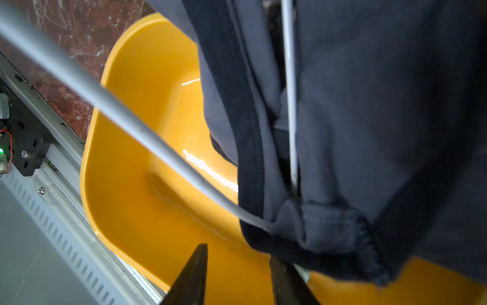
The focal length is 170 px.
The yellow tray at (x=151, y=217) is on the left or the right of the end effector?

left

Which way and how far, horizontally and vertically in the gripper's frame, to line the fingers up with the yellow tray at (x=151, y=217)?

left: 8.2 cm, down: 3.3 cm

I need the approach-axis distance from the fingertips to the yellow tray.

~5.4 cm

